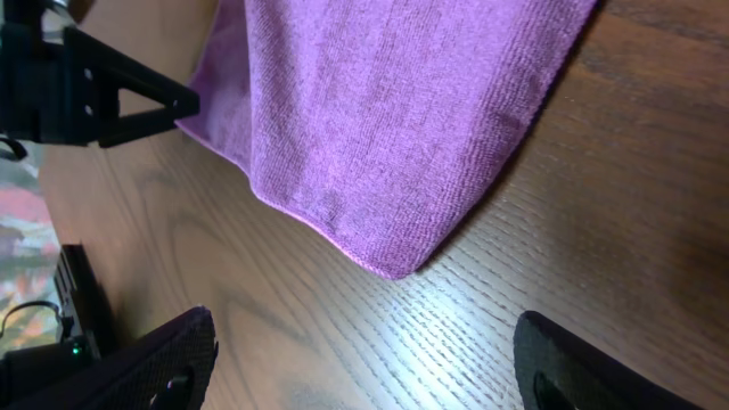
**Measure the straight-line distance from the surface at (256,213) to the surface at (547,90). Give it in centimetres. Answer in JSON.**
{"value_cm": 19.3}

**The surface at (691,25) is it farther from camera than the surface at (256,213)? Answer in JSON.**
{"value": false}

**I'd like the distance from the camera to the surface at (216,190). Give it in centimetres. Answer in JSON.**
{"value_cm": 29.6}

